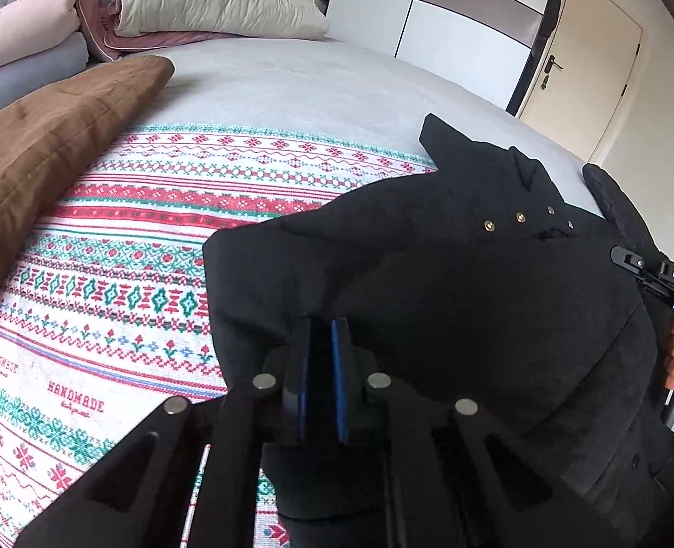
Seen from the camera, the point at column 368, row 400 lies at a depth of 7 cm.
The estimated depth of the point at column 121, row 432 from the camera is 8 cm.
In camera coordinates, the point at column 257, row 318 has a depth of 12 cm.
Comparing the black jacket seen at column 470, row 288 and the grey sheet seen at column 308, row 88, the more distant object is the grey sheet.
Looking through the camera, the point at column 282, row 192 is about 21 cm away.
The camera is separated from the point at column 529, row 333 by 14 cm.
The point at column 391, row 420 is at a depth of 6 cm.
The point at column 140, row 364 lies at roughly 11 cm from the camera.
